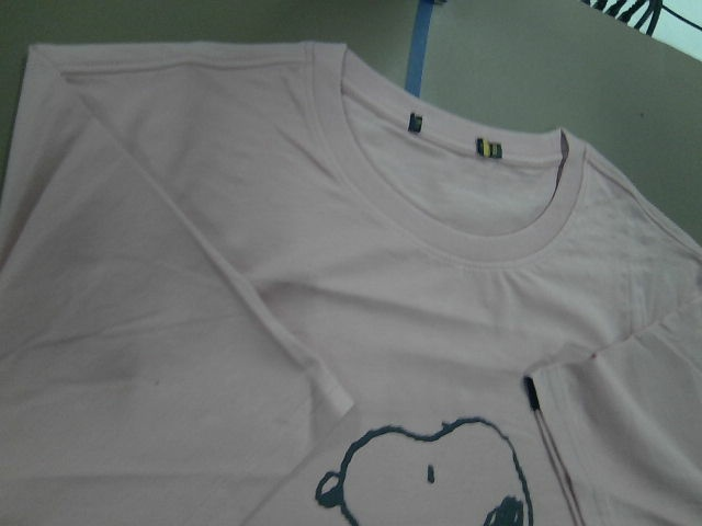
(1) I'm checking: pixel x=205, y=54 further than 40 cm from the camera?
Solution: Nope.
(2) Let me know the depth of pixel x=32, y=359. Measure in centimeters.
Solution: 20.5 cm.
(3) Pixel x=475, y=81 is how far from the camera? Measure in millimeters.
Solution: Roughly 324 mm.
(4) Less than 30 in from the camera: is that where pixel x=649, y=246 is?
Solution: Yep.
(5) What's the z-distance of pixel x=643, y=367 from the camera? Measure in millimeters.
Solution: I'd estimate 323 mm.
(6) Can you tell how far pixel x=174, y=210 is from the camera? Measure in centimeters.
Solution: Pixel x=174, y=210 sits about 23.9 cm away.
